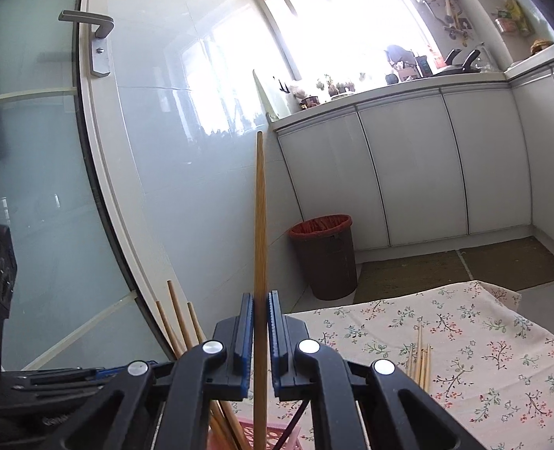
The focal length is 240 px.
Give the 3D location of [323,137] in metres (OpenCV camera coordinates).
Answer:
(0.208, -0.389, 1.017)

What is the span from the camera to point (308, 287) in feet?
3.609

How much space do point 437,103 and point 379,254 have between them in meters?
0.747

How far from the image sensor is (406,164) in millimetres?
895

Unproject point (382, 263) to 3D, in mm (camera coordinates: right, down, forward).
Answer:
(504, 174, 1066)

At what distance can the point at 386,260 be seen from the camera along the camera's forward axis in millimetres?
1074

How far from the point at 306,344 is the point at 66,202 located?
0.358 meters

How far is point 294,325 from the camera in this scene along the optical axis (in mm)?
92

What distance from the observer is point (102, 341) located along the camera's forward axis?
25.1 centimetres

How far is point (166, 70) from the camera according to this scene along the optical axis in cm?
57.0

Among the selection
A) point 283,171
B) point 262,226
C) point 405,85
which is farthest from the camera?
point 283,171

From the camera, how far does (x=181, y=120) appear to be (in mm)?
609

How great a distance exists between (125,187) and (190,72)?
0.569 meters

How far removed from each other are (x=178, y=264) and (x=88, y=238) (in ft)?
0.900

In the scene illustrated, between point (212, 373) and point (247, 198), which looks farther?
point (247, 198)

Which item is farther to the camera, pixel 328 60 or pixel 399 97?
pixel 328 60

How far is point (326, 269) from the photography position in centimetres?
91.1

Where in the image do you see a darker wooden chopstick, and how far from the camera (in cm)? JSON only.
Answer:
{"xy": [260, 232], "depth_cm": 13.4}
